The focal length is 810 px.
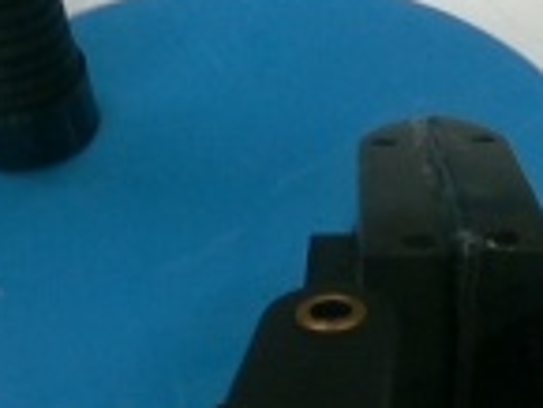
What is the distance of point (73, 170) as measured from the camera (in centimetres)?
14.7

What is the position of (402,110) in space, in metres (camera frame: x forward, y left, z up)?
(0.150, -0.025, 0.017)

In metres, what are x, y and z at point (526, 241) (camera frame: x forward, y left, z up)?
(0.077, -0.025, -0.004)

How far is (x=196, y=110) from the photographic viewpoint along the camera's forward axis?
155 mm

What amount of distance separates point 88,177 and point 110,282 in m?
0.02

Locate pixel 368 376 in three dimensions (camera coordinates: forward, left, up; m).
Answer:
(0.065, -0.008, -0.014)

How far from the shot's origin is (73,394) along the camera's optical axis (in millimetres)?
115

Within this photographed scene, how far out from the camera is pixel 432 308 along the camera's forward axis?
0.08m

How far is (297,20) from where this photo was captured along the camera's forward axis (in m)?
0.17

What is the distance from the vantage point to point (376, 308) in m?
0.07

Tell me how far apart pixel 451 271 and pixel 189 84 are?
95 millimetres

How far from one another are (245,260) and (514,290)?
0.06m

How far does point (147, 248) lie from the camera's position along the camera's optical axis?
13.2 cm

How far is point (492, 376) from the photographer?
0.258 feet

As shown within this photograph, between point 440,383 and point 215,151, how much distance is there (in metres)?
0.08

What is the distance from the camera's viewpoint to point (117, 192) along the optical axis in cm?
14.2
